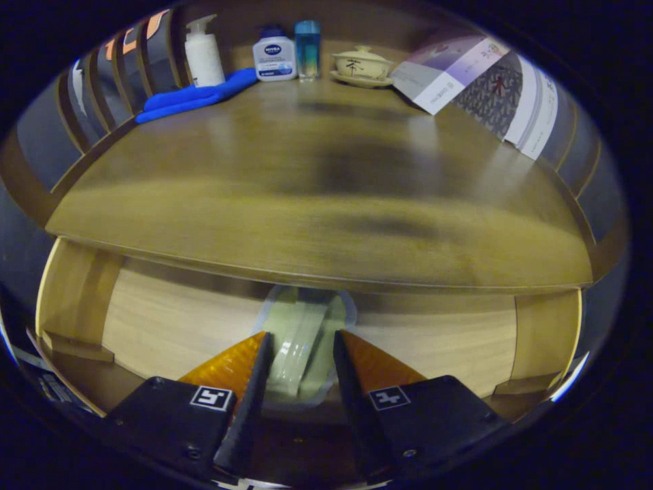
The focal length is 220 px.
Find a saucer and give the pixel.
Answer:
(362,83)

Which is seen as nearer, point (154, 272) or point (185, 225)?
point (185, 225)

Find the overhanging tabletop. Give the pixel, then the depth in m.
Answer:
[297,204], 0.087 m

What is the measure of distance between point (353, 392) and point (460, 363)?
0.165 meters

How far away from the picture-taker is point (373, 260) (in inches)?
2.97

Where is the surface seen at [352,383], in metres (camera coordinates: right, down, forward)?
(0.014, 0.071, 0.078)

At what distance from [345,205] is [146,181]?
12.0 cm

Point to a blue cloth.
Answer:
(195,96)

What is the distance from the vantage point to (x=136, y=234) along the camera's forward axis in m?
0.074

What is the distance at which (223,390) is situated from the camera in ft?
0.191

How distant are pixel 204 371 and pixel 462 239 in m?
0.138

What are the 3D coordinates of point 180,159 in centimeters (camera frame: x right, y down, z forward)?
(-9.0, -6.3, 10.5)

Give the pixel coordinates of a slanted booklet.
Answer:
[454,68]

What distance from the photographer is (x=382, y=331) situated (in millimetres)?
169

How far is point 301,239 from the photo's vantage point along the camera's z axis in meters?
0.078

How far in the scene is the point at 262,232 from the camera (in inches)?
3.10

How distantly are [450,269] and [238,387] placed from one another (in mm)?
103

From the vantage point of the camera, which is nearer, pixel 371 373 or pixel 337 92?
pixel 371 373

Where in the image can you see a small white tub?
[274,58]

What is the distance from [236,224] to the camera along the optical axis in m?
0.080

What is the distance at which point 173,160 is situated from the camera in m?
0.105

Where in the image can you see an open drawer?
[168, 327]

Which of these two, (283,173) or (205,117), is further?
(205,117)
